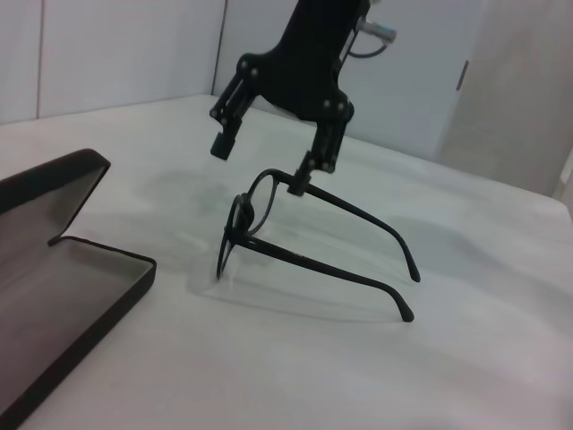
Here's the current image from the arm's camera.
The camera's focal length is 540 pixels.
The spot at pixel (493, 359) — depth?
0.363 m.
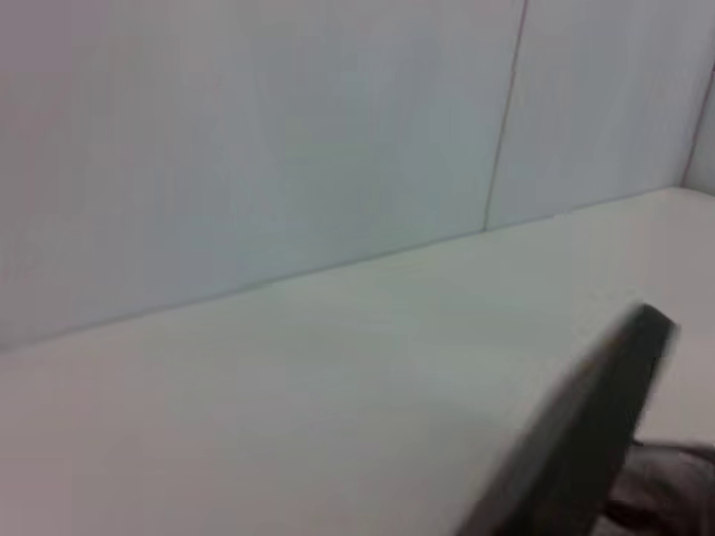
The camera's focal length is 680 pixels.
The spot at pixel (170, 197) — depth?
0.372 m.
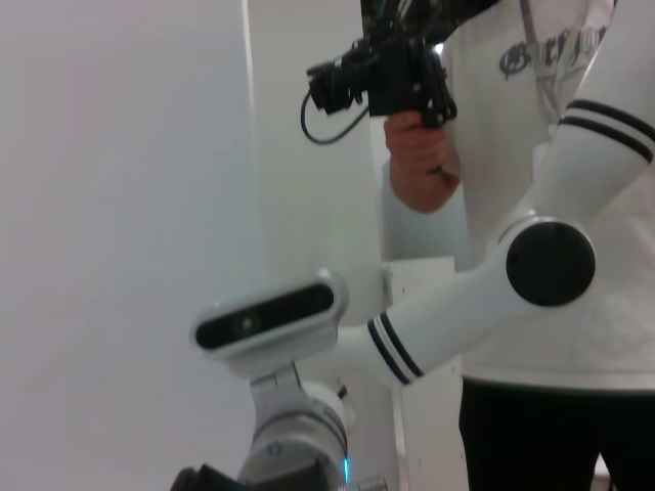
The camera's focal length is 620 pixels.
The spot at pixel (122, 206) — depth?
0.735 m.
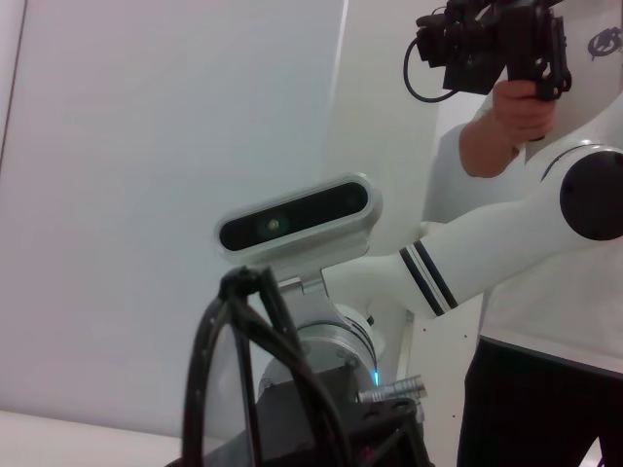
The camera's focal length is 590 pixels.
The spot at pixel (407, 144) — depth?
1.896 m.
